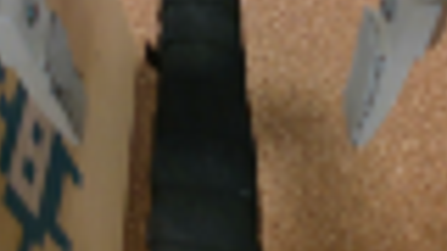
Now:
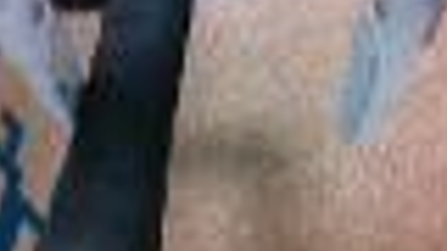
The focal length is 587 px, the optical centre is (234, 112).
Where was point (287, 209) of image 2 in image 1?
out of view
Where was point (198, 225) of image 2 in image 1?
out of view
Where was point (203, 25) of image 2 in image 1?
out of view
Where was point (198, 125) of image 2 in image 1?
out of view
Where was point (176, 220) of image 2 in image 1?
out of view
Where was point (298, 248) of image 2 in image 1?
out of view
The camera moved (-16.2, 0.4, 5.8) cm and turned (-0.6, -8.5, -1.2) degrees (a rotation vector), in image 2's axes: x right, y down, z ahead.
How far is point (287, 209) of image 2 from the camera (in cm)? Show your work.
Match in image 1: out of view, so can't triangulate
Estimated depth ≈ 31.9 cm
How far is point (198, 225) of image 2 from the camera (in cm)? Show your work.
Match in image 1: out of view, so can't triangulate
Estimated depth ≈ 32.4 cm
